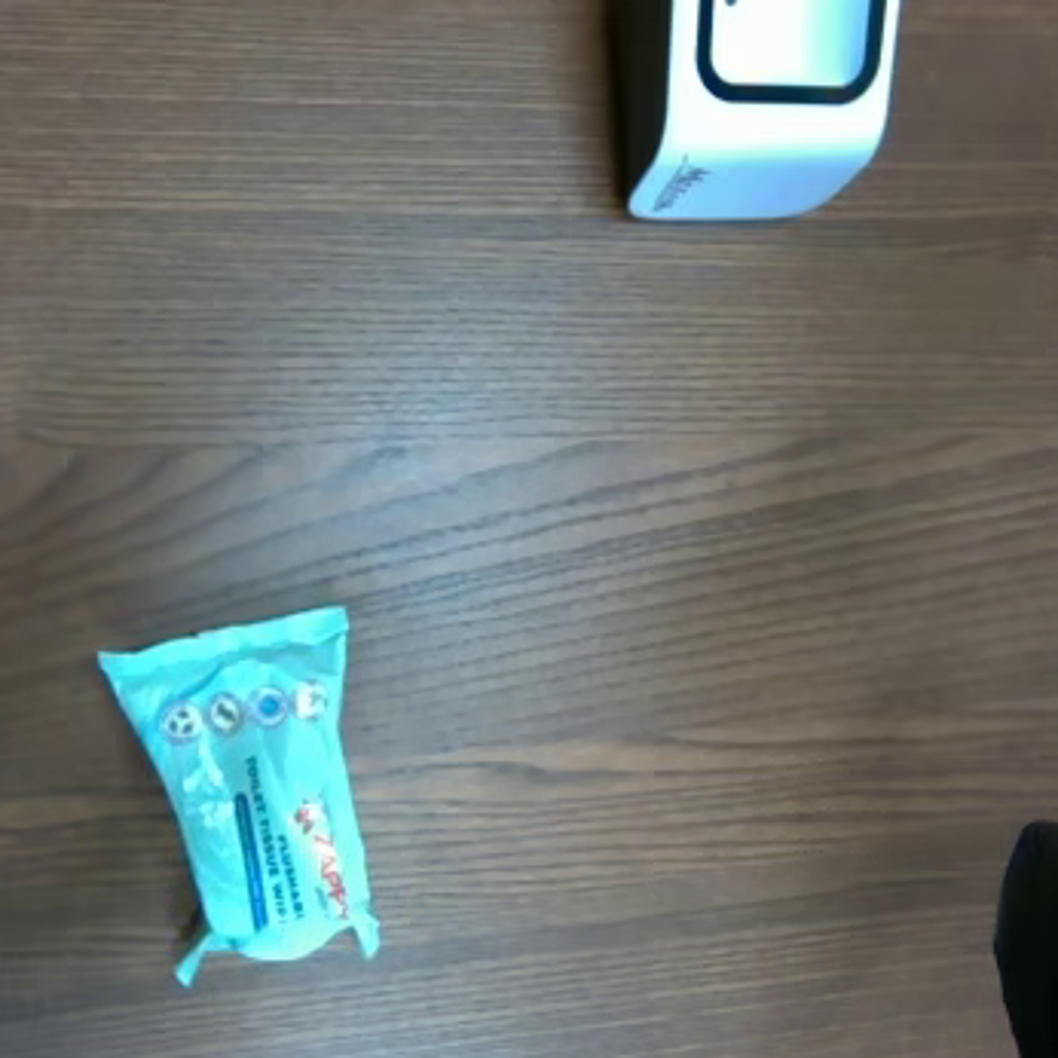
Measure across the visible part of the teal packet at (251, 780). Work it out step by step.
Real size ~ 11.7 cm
Endpoints: (222, 632), (287, 959)
Apparent size = sqrt((287 - 222)**2 + (959 - 632)**2) = 333 px
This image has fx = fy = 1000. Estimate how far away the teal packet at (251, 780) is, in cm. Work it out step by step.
Depth = focal length * real size / apparent size = 1000 * 11.7 / 333 = 35.1 cm
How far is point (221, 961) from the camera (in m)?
0.365
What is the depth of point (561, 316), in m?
0.403
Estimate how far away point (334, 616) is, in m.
0.371
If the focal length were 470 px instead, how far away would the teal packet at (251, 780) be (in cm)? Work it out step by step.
Depth = focal length * real size / apparent size = 470 * 11.7 / 333 = 16.5 cm
